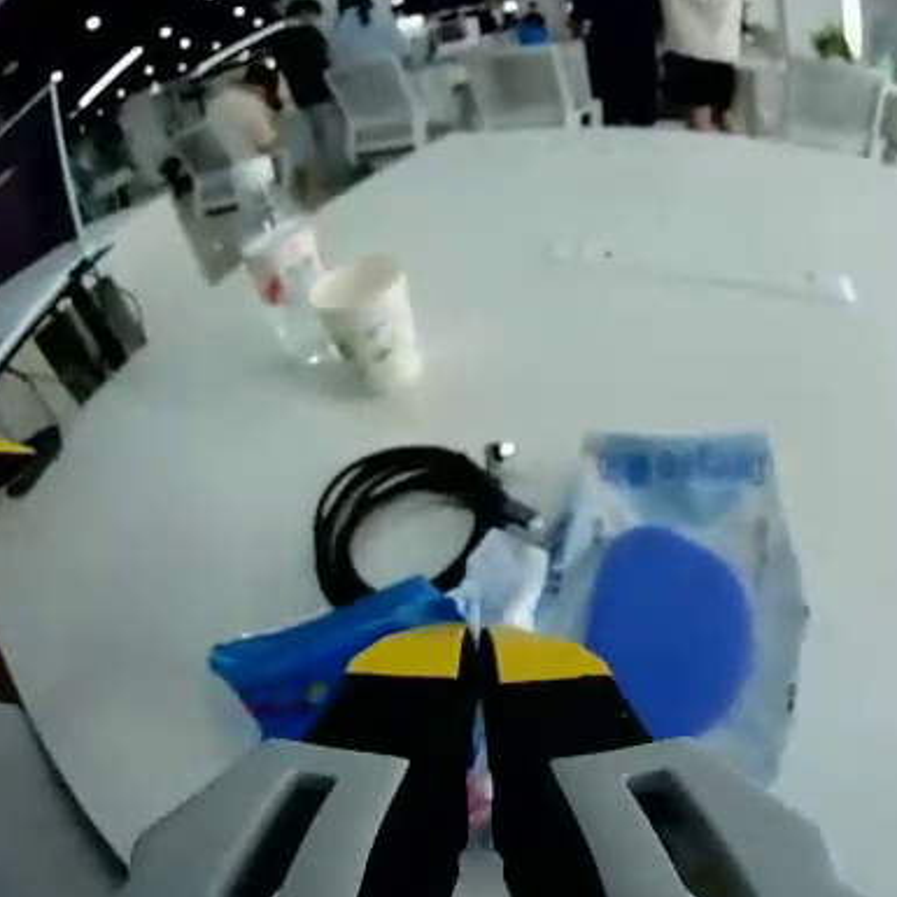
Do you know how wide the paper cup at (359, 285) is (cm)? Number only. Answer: 5.4
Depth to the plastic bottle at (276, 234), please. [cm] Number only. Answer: 32.4
